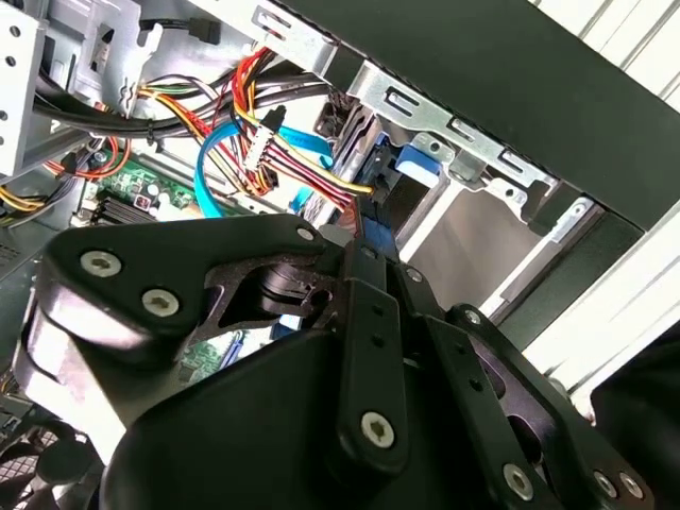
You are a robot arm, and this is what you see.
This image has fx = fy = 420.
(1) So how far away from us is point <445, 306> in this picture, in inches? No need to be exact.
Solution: 10 in
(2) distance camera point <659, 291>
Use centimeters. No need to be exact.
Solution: 37 cm
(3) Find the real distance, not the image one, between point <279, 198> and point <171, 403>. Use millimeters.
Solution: 272 mm
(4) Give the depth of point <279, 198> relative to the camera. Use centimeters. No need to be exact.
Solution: 33 cm
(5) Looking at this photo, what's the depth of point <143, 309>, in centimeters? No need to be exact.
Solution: 7 cm
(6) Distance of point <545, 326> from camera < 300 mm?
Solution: Yes
